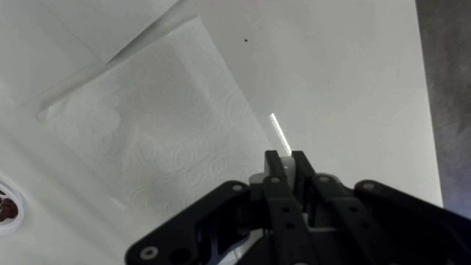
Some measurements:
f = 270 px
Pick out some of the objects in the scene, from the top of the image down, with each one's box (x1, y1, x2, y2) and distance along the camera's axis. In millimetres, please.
- white paper sheet: [40, 0, 177, 63]; 211 mm
- white paper sheet: [0, 0, 99, 111]; 221 mm
- white paper towel: [40, 19, 271, 225]; 258 mm
- white paper sheet: [0, 19, 271, 264]; 282 mm
- white round container: [0, 177, 24, 236]; 307 mm

